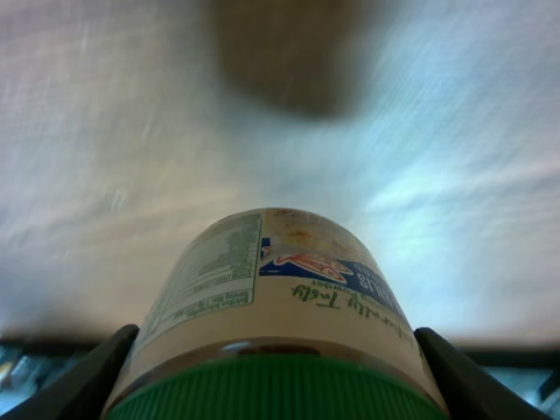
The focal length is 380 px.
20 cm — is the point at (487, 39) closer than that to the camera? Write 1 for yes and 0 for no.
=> 1
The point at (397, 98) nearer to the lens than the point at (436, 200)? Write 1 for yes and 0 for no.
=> 1
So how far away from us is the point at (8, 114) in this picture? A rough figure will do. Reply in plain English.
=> Roughly 15 cm from the viewpoint.
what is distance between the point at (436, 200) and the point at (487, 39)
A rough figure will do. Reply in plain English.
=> Roughly 7 cm.
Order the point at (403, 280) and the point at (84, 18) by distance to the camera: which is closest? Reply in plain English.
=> Going with the point at (84, 18).
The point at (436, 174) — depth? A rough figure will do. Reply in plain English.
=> 15 cm, roughly.
